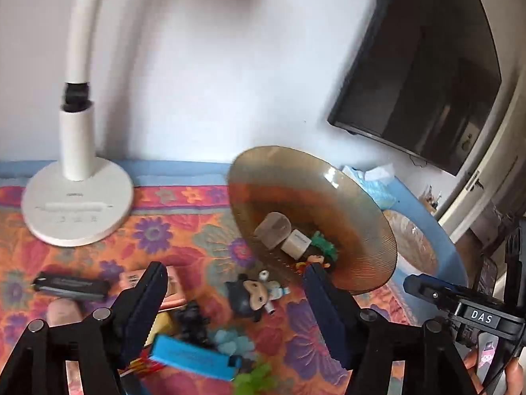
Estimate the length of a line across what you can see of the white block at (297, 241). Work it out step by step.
Physical size: about 3.4 cm
Edge pixels: (288, 255), (303, 234)
Size in pixels = sqrt((303 - 288)^2 + (255 - 234)^2) = 26 px
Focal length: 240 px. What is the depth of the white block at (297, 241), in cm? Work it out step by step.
Distance = focal length * physical size / size in pixels = 240 * 3.4 / 26 = 31.4 cm
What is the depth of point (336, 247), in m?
0.364
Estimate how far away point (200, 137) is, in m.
0.406
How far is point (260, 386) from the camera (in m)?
0.173
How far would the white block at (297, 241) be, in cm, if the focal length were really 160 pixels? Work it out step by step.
Distance = focal length * physical size / size in pixels = 160 * 3.4 / 26 = 20.9 cm
